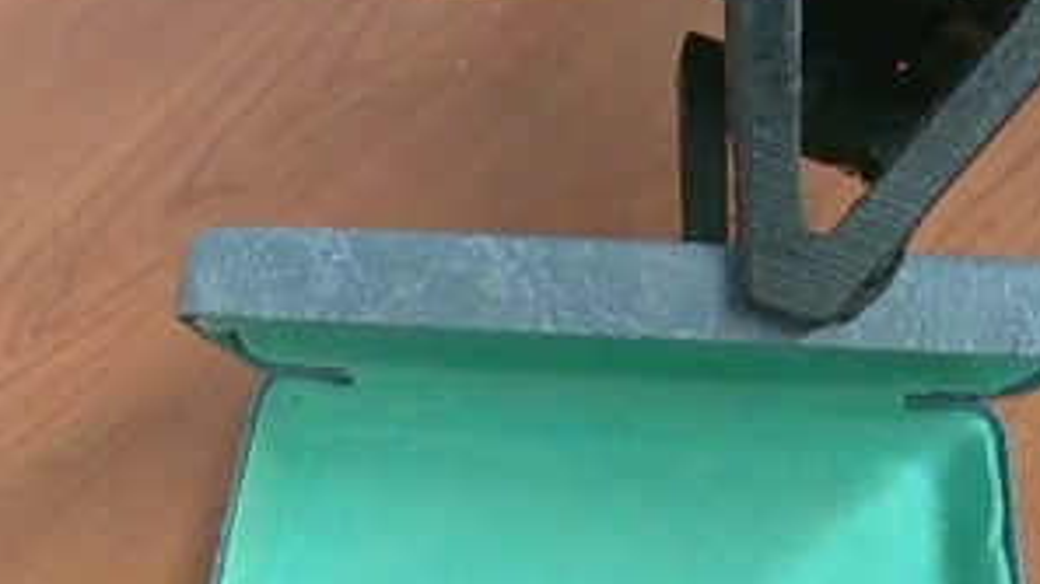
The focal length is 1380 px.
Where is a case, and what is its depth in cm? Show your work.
Pixel: (541, 466)
Endpoints: (245, 449), (1014, 489)
Size in pixels = sqrt((1014 - 245)^2 + (489 - 449)^2) = 770 px
Physical size ≈ 16.4 cm
Depth = focal length * physical size / size in pixels = 1380 * 16.4 / 770 = 29.4 cm
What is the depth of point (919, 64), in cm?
26.7
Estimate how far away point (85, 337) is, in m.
0.366
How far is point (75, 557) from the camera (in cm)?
31.5
